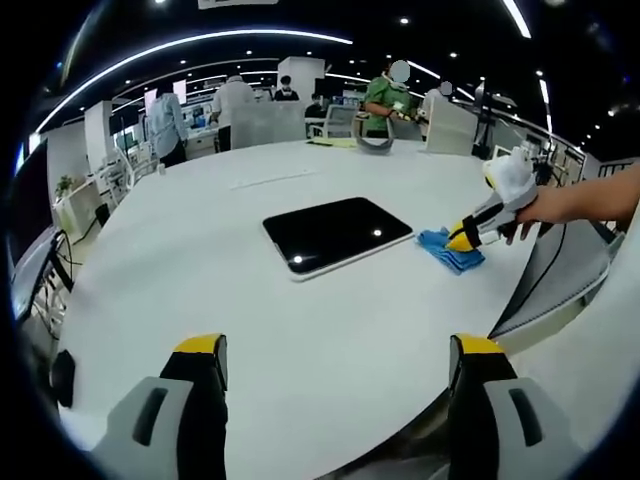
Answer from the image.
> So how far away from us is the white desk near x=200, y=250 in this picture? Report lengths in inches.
About 12.2 inches.
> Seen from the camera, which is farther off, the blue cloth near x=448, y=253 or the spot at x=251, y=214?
The spot at x=251, y=214.
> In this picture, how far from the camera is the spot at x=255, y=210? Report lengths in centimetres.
About 41.9 centimetres.
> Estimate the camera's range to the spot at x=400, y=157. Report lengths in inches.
About 35.0 inches.
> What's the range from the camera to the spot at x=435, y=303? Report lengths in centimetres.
About 24.4 centimetres.
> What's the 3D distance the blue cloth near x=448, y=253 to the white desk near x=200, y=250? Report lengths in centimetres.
About 41.4 centimetres.
